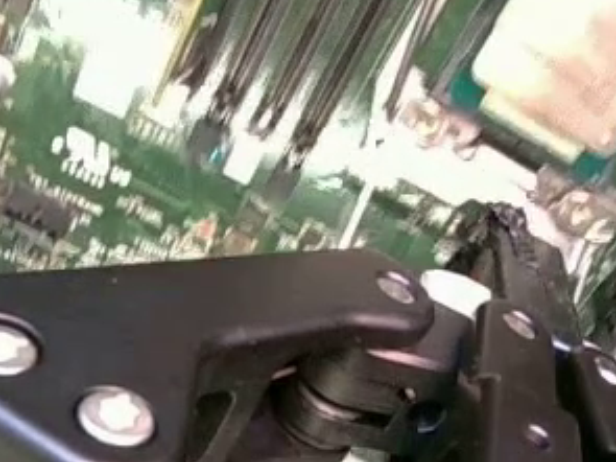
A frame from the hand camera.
Operator: From this vantage point, how far off is the point at x=17, y=387? No need to be exact.
Robot: 7 cm
Operator: the camera and the point at x=21, y=400 less than 4 cm apart? (Y/N)
Robot: N
Operator: What's the range from the camera to the point at x=30, y=189? No need to be exact.
Robot: 24 cm
Operator: Would you say the point at x=61, y=419 is behind the point at x=268, y=220, depth-wise, from the camera's view? (Y/N)
Robot: N
Operator: what's the real distance the point at x=498, y=354 to the point at x=30, y=189
No need to be exact.
Robot: 16 cm
Operator: Given 5.7 cm, is the point at x=182, y=454 nearer the camera than that? (Y/N)
Robot: N
Operator: Depth reading at the point at x=498, y=354? No need to be exact.
Robot: 11 cm
